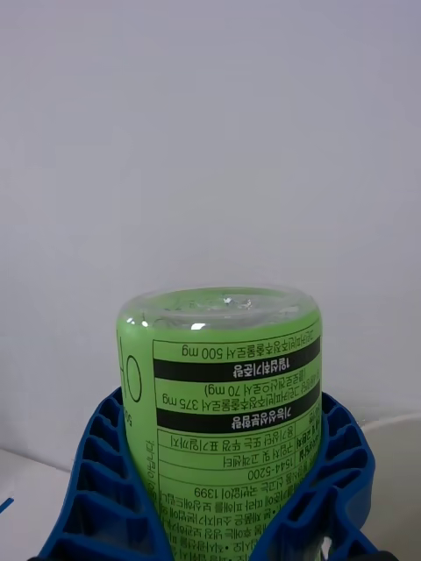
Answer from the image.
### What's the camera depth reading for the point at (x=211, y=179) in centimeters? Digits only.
33.9

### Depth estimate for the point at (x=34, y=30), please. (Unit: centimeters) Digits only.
36.8

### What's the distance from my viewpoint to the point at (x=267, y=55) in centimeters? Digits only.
29.4

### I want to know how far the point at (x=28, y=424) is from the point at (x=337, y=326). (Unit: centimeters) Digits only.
49.7

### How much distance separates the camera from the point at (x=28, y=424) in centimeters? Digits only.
54.1

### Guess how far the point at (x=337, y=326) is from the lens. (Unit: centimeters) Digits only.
32.8

